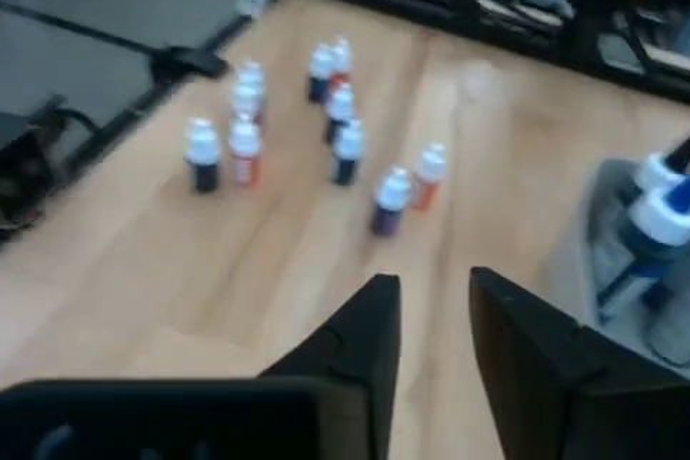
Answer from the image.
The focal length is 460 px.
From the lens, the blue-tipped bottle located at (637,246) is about two hundred twenty-four millimetres away.
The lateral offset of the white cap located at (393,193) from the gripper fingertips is nine millimetres to the left.
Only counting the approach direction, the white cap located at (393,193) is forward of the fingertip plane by one hundred sixty-nine millimetres.
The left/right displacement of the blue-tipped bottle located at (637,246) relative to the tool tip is one hundred ten millimetres to the right.
